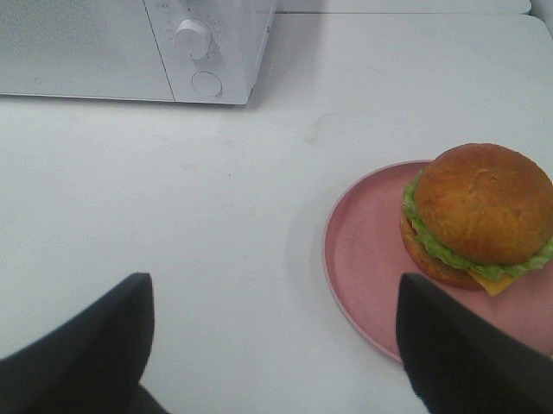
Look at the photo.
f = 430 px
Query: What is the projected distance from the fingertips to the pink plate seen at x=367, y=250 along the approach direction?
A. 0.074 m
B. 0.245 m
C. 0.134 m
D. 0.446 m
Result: B
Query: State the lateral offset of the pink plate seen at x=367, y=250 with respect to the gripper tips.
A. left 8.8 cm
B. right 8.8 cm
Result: B
